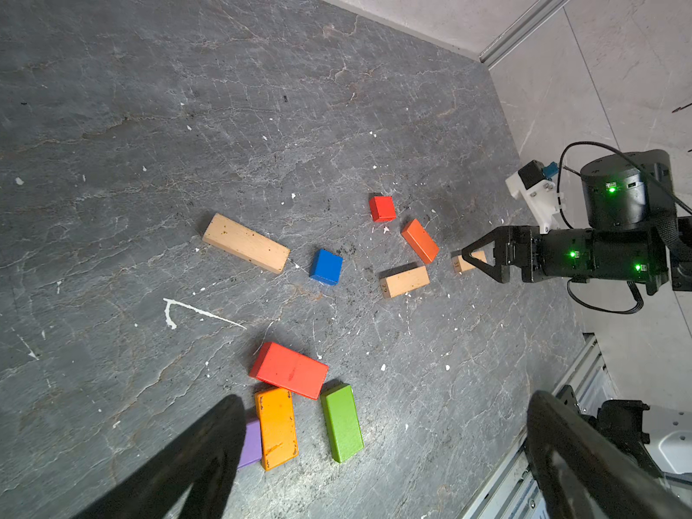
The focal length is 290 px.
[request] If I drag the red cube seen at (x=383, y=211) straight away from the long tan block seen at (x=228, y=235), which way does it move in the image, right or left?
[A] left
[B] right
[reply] [B] right
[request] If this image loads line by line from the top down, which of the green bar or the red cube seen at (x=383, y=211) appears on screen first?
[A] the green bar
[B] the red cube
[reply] [B] the red cube
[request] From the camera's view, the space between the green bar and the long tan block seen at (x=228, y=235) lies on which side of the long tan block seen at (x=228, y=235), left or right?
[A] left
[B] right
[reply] [B] right
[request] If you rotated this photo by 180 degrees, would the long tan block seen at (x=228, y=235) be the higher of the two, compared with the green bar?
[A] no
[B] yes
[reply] [A] no
